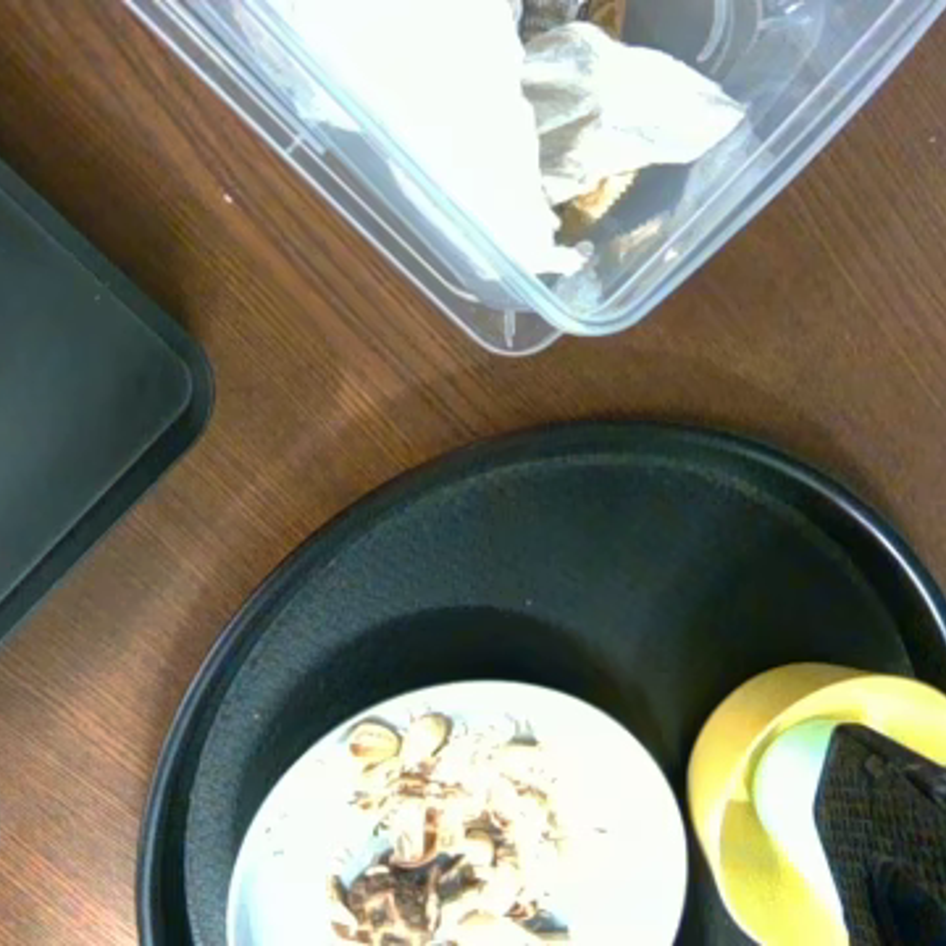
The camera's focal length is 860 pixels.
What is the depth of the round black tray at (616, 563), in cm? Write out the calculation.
True span ≈ 30.6 cm
Opposite edges: (164, 747), (900, 539)
Span in pixels = sqrt((900 - 164)^2 + (747 - 539)^2) = 765 px
Depth = focal length * true span / span in pixels = 860 * 30.6 / 765 = 34.4 cm
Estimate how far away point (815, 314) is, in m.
0.352
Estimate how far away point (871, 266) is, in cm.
35.4
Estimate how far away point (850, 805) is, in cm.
8.9
